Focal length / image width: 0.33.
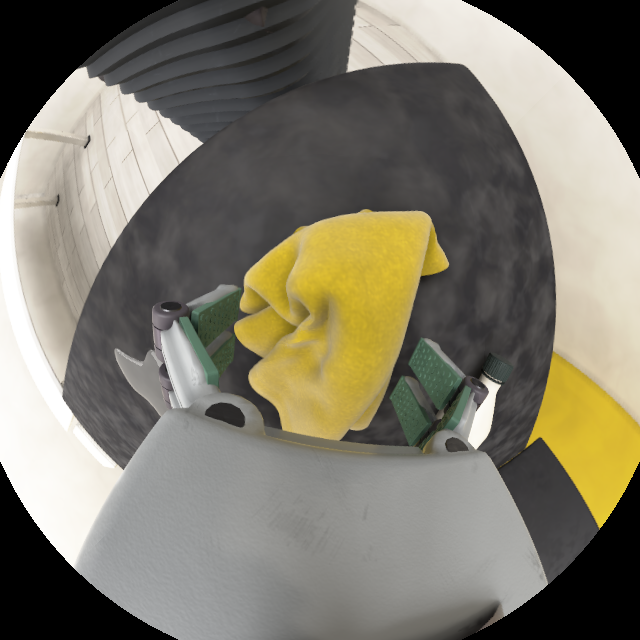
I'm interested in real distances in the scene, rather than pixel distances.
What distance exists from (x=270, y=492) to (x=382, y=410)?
20.9 cm

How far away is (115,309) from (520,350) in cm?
50.6

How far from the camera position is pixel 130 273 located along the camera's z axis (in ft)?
0.51

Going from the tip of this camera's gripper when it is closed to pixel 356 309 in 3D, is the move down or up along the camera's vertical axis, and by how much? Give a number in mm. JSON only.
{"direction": "up", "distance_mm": 24}

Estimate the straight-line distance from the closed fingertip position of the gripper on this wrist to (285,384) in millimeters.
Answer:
55

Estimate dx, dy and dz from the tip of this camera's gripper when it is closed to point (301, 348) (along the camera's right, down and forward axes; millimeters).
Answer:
(-14, -1, 3)

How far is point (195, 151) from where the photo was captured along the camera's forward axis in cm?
11.9

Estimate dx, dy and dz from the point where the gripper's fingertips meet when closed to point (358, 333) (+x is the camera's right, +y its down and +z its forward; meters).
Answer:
(0.015, -0.013, -0.033)

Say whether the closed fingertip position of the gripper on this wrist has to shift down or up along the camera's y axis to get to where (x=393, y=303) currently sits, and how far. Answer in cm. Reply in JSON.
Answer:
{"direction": "up", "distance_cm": 2.7}

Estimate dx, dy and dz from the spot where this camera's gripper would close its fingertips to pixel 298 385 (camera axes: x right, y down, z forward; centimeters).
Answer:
(-1.9, 2.9, 2.0)

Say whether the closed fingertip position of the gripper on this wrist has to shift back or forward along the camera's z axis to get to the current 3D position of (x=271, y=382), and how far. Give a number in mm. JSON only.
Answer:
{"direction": "forward", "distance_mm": 32}

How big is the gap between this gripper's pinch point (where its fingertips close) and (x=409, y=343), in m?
0.09

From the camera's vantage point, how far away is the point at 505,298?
6.21 inches

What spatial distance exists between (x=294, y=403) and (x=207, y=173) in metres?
0.20

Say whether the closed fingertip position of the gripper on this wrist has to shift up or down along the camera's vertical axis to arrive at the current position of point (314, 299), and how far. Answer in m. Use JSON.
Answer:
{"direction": "up", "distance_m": 0.028}

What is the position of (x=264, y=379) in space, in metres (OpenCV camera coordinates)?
(-0.044, 0.047, 0.158)

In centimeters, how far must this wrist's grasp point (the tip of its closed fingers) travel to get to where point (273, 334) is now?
4.1

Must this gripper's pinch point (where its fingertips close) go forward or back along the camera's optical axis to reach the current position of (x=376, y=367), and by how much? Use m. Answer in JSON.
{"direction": "back", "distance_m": 0.028}

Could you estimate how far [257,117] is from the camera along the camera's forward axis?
0.360 ft

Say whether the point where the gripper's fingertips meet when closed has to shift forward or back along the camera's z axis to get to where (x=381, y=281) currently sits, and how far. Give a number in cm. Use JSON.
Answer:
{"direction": "back", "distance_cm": 3.2}
